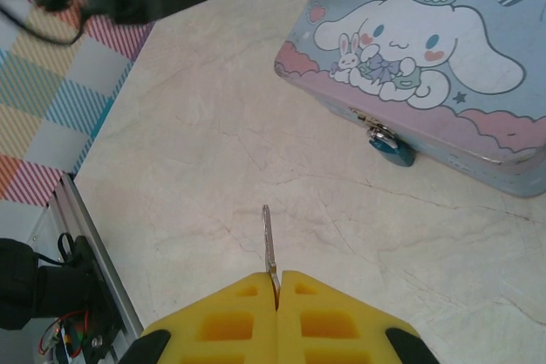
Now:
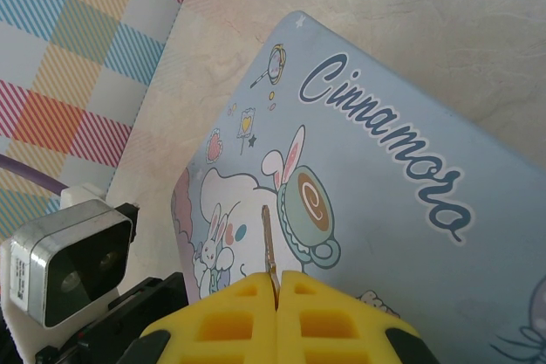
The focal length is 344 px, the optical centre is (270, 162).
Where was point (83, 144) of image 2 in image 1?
[102, 27]
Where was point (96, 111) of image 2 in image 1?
out of view
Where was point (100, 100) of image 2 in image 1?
out of view
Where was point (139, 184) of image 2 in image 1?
[175, 63]
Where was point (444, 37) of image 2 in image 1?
out of view
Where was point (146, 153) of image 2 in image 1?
[182, 36]
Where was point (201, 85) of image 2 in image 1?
out of view
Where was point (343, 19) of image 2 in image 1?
out of view
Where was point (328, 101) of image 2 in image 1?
out of view
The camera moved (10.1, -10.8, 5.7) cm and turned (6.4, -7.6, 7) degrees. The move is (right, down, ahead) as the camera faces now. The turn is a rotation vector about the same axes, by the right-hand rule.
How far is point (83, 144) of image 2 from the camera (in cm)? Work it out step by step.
In image 1: (102, 27)
Lens distortion: small
Corrected for the turn = (102, 27) rotated by (-6.4, 7.6, -7) degrees = (148, 92)
Shift in x = 148 - 83 = 65 px
Pixels from centre = 148 - 270 = -122 px
Depth = (focal length * move right - pixels from centre * move ahead) / shift = (344 * 10.1 - (-122) * 5.7) / 65 = (3474.4 - (-695.4)) / 65 = 4169.8 / 65 = 64.2 cm
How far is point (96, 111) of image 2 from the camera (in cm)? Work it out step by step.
In image 1: out of view, so can't triangulate
Estimated depth: about 64.0 cm
